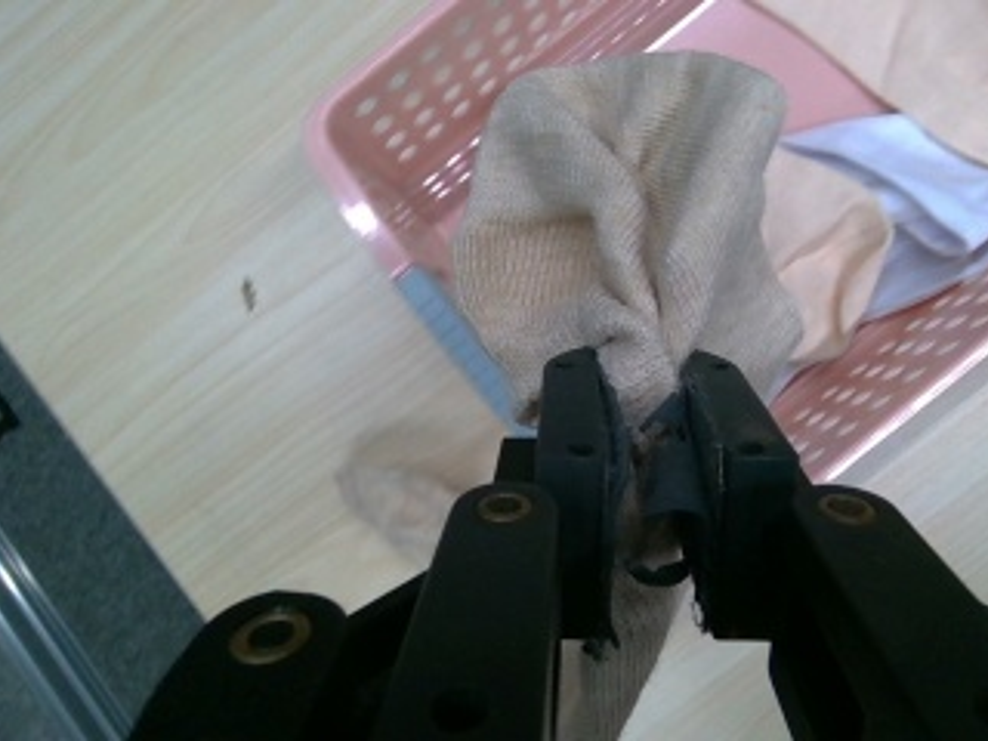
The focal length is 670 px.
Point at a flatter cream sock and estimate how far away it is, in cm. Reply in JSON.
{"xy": [612, 260], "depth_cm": 10.8}
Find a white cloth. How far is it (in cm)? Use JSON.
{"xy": [964, 208], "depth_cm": 26.1}
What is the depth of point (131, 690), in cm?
98.0
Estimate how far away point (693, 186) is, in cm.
10.3
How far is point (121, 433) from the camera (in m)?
0.318
